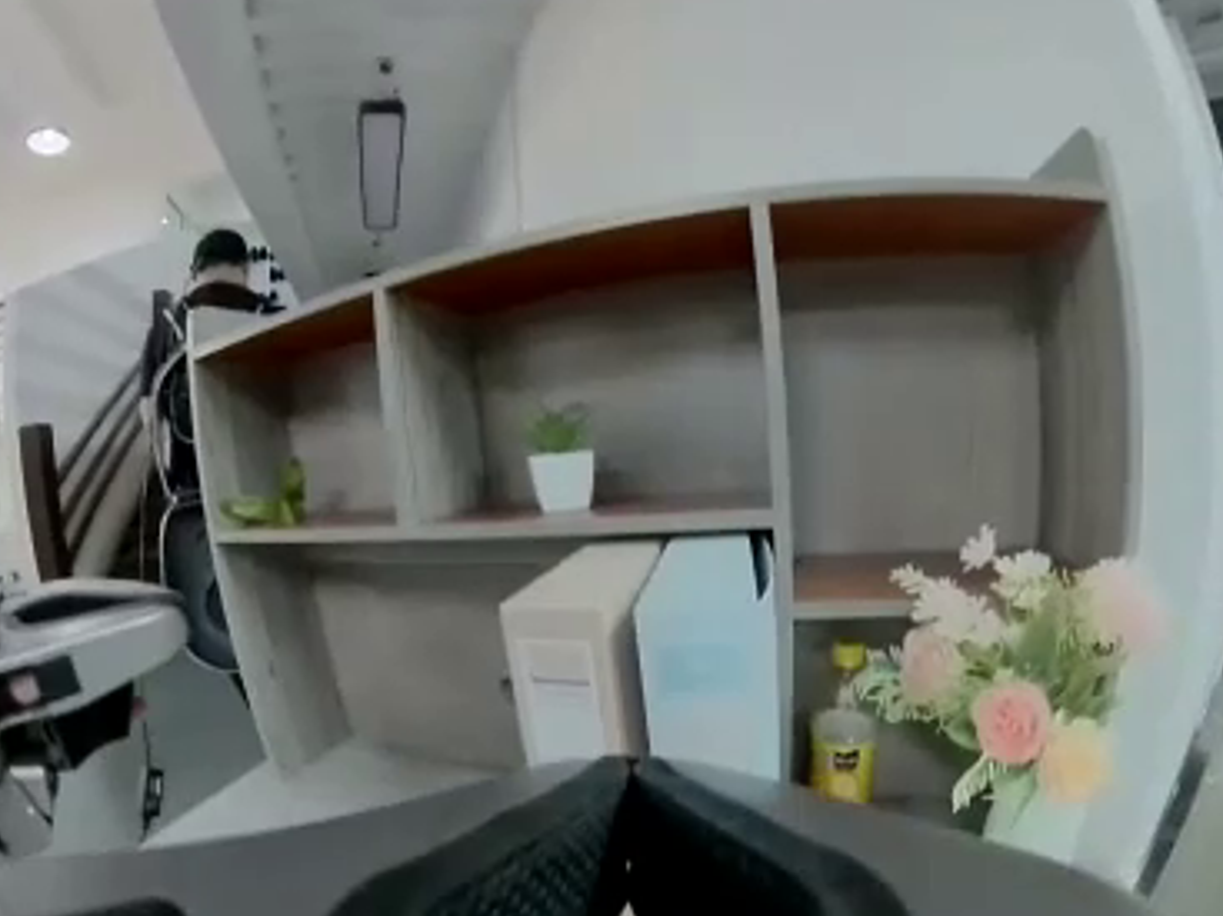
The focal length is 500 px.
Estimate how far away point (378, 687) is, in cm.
62.7
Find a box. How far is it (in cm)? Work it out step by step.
Position in the image: (711, 634)
Endpoints: (642, 660), (778, 656)
Size in the image = sqrt((778 - 642)^2 + (660 - 656)^2) = 136 px
Actual size: about 6.4 cm
Depth = focal length * actual size / size in the image = 500 * 6.4 / 136 = 23.5 cm
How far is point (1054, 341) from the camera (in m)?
0.338
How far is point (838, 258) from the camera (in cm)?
39.6
